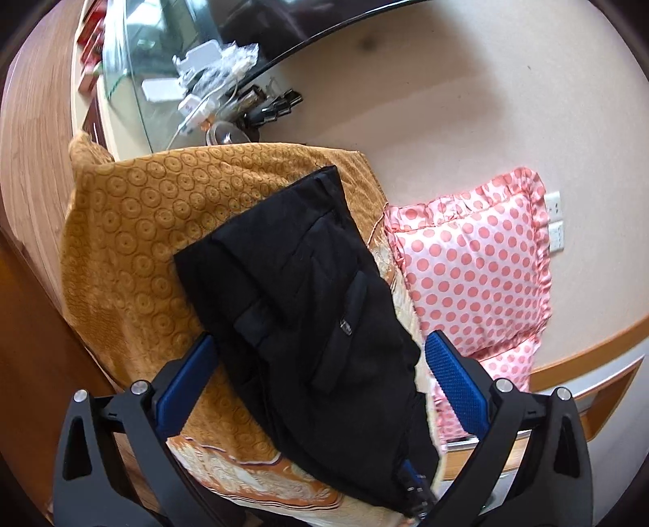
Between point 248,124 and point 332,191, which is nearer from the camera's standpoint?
point 332,191

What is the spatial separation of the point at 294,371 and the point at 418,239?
1.577 feet

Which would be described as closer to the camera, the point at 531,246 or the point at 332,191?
the point at 332,191

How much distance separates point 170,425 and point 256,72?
0.630m

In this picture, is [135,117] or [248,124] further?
[248,124]

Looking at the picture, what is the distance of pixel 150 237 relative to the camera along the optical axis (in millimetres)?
94

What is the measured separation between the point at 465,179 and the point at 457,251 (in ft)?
0.659

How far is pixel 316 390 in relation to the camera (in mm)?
143

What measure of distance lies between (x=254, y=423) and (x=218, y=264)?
8.9cm

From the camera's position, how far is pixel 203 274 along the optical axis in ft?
0.344

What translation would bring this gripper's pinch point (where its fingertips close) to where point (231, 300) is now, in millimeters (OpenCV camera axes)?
(-44, -18, -18)

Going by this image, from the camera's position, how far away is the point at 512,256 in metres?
0.494

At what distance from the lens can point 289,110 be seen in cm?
57.4

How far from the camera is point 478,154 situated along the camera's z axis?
0.504 meters

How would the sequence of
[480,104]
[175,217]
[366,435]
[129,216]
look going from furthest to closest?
1. [480,104]
2. [366,435]
3. [175,217]
4. [129,216]

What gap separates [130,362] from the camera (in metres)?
0.084

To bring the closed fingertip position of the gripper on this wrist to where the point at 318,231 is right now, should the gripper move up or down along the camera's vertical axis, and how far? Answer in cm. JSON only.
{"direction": "up", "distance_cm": 6.1}

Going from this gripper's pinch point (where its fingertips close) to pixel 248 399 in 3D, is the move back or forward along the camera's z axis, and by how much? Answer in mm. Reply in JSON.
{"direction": "back", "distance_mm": 20}

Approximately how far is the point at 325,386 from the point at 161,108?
57.1cm

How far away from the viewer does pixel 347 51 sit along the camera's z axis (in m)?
0.486

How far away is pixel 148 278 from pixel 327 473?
0.564ft

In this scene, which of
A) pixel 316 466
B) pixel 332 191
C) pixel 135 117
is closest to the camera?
pixel 316 466

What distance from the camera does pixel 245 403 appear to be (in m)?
0.110

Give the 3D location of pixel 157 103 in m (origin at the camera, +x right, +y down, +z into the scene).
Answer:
(-0.345, -0.336, 0.348)

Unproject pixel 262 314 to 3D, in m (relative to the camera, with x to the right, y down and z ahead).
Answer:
(-0.032, 0.026, 0.126)

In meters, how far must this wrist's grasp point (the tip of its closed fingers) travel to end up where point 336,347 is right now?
0.038

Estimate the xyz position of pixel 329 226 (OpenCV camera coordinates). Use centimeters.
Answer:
(0.5, -3.3, 21.0)
